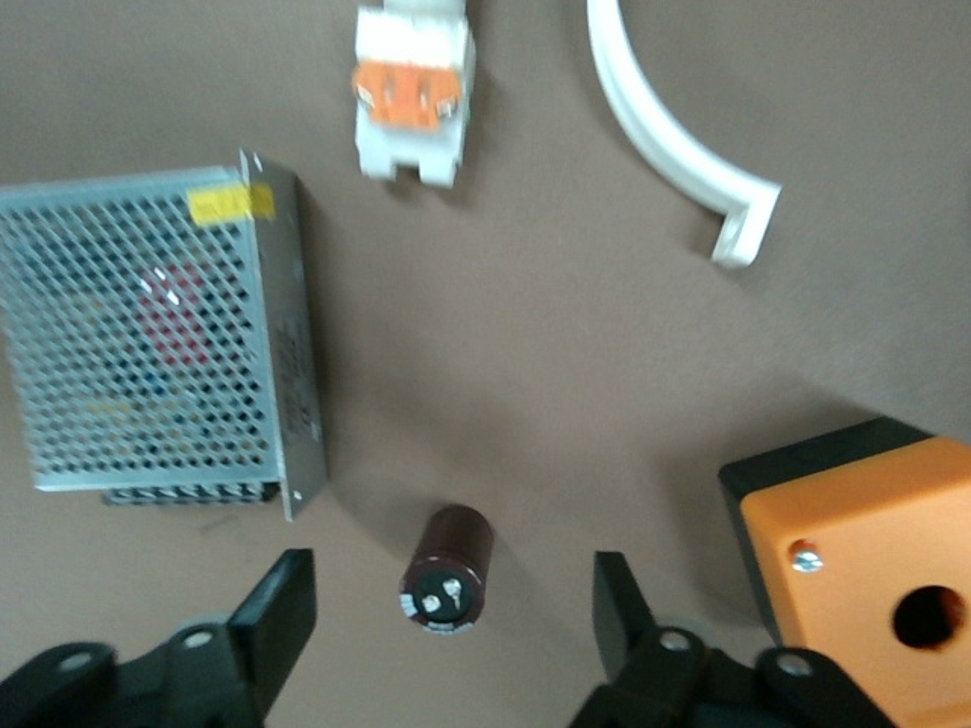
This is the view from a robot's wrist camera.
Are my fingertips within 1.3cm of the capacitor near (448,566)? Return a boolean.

false

